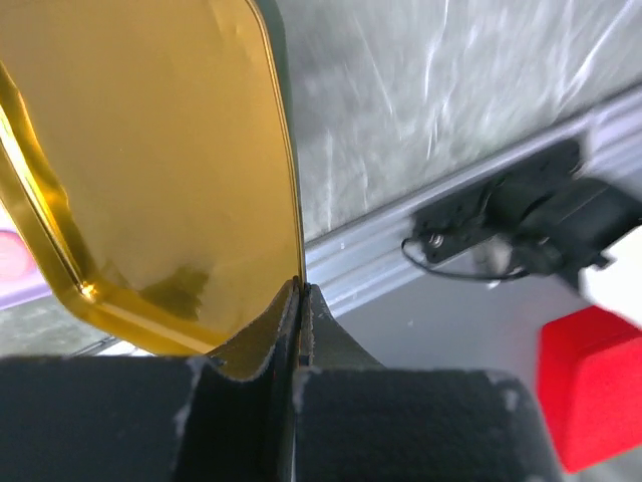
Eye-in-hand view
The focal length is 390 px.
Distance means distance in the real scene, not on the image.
**Question:** How far is the spot at pixel column 300, row 76 away from the spot at pixel column 419, row 161?
**Answer:** about 14.1 centimeters

**Question:** What's the range from the camera to the spot at pixel column 419, row 161?
**Answer:** about 38.4 centimeters

**Question:** is the spot at pixel column 300, row 76 nearer to camera compared to the spot at pixel column 586, row 122
Answer yes or no.
**Answer:** yes

**Question:** At what distance from the camera does the spot at pixel column 427, row 224 appear?
**Answer:** about 40.9 centimeters

**Question:** Please compare the spot at pixel column 109, row 393 and the spot at pixel column 345, row 203 and say which is nearer to the camera.
**Answer:** the spot at pixel column 109, row 393

